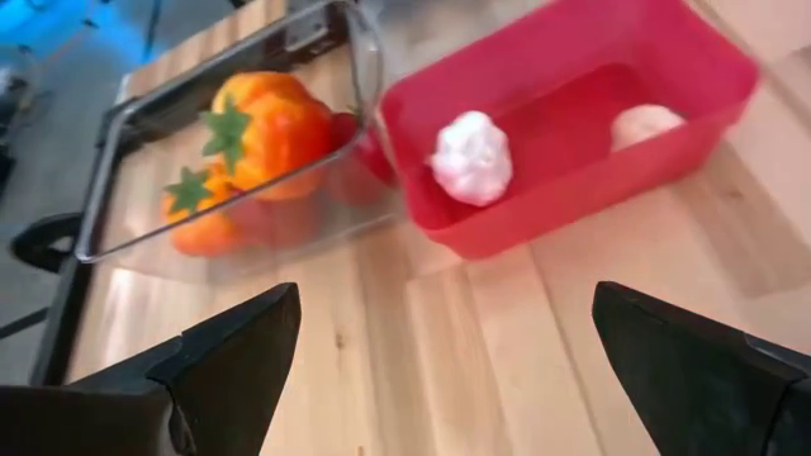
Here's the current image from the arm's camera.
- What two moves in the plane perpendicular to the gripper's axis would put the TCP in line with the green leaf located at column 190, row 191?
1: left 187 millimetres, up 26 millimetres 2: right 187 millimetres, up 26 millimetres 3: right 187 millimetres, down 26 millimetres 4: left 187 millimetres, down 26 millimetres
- 4: left 187 millimetres, down 26 millimetres
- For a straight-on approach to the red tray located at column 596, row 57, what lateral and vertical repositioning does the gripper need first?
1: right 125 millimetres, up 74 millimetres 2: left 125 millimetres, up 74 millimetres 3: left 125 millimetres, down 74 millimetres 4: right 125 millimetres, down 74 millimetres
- 1: right 125 millimetres, up 74 millimetres
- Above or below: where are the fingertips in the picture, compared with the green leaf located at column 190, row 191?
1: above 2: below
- 2: below
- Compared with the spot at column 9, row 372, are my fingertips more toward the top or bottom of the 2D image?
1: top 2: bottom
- 1: top
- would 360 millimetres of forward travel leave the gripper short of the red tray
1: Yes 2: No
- 2: No
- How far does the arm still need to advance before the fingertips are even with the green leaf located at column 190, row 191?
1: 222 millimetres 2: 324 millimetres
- 1: 222 millimetres
